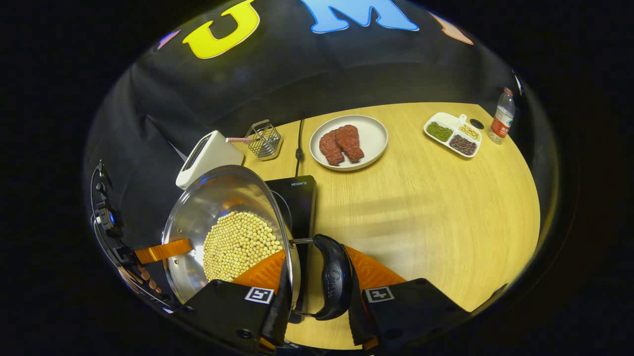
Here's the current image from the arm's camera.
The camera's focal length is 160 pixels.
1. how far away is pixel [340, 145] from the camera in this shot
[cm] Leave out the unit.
39.7
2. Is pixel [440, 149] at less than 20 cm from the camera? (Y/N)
N.
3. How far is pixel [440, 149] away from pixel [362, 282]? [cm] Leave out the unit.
40.5
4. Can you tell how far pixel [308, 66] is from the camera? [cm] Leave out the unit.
39.3
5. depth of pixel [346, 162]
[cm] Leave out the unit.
39.0
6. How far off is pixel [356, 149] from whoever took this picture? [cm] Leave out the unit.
38.2
